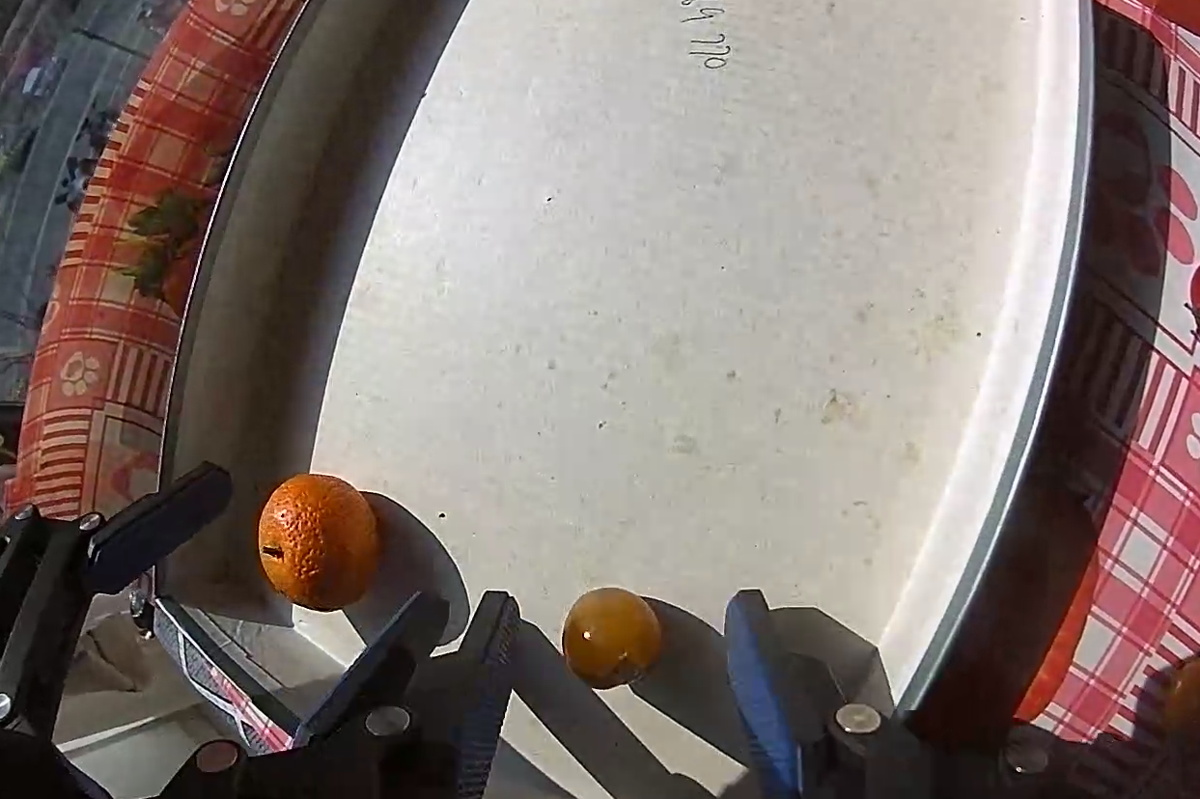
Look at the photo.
What would you say the width of the brownish round fruit located at <610, 642> is? No need to be exact. The real-world width of the brownish round fruit located at <610, 642> is close to 2 cm.
Tell me how far into the scene the brownish round fruit located at <610, 642> sits, measured from the camera. No need to be exact. The depth of the brownish round fruit located at <610, 642> is 12 cm.
